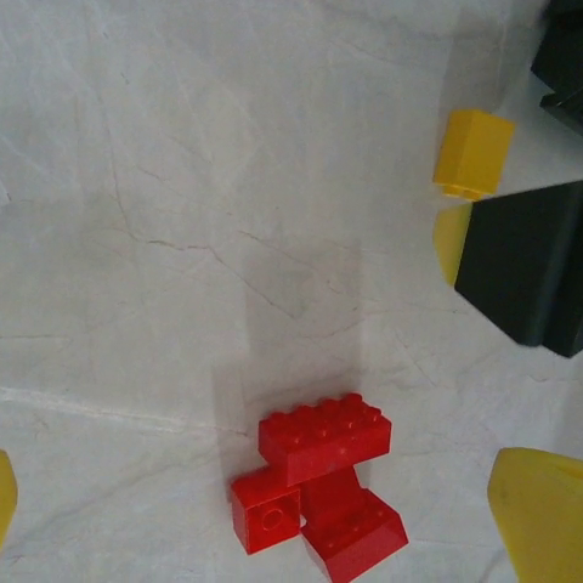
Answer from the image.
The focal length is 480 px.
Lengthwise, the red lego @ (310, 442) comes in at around 2.6 inches.
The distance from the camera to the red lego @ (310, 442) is 9.2 inches.
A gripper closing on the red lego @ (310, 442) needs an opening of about 1.3 inches.
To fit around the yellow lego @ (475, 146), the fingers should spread 1.4 inches.
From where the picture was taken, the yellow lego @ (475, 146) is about 9.6 inches away.
